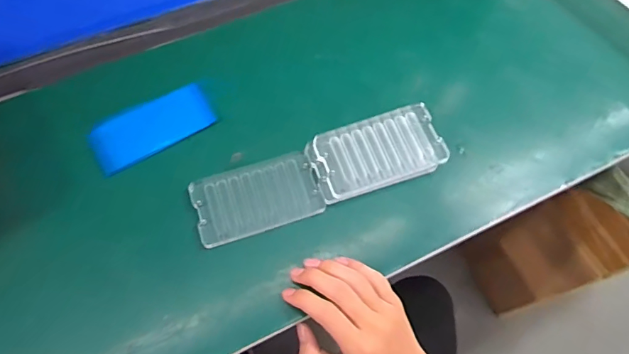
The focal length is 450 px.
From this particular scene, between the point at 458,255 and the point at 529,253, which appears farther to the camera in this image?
the point at 458,255

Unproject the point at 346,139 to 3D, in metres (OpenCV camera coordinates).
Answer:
(0.032, -0.037, 0.448)

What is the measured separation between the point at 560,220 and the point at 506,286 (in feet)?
1.243

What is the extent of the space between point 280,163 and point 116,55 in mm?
229

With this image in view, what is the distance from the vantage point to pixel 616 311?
49.57 inches

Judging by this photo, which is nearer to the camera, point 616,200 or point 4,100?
point 4,100

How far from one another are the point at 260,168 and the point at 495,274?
0.865 meters

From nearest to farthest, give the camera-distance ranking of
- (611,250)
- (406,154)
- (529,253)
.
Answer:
1. (406,154)
2. (611,250)
3. (529,253)

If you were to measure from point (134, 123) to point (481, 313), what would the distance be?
0.985 m

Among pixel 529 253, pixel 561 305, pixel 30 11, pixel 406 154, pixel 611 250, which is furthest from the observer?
pixel 561 305

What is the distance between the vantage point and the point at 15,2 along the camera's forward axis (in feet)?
1.853

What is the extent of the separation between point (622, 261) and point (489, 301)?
0.473 m

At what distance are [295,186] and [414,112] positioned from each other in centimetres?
14.6

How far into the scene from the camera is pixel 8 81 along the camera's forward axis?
0.481 meters

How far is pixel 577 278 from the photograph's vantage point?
0.781 m

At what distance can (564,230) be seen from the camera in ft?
2.523

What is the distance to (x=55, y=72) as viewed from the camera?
496 mm

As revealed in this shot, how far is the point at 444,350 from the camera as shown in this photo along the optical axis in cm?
69.6

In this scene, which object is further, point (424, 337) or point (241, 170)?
point (424, 337)

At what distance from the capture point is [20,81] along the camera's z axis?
1.594 ft

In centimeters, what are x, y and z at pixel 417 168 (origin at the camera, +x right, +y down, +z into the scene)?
(10.1, -0.9, 43.9)

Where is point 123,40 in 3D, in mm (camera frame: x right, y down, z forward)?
(-217, -155, 508)

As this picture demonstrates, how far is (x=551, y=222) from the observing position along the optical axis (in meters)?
0.793
